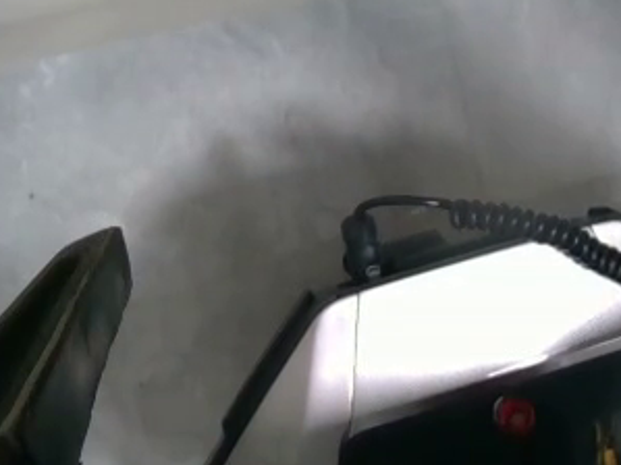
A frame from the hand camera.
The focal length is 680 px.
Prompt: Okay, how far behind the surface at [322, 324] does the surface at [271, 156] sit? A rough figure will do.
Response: ~23 cm.

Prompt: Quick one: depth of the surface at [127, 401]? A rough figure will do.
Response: ~68 cm.

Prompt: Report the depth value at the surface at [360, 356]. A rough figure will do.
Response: ~46 cm.

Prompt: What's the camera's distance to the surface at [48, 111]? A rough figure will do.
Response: ~65 cm.

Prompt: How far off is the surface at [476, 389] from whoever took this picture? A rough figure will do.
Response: ~48 cm.

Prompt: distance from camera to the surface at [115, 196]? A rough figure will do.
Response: ~66 cm.

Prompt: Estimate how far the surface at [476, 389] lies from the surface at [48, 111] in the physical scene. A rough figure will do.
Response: ~46 cm.

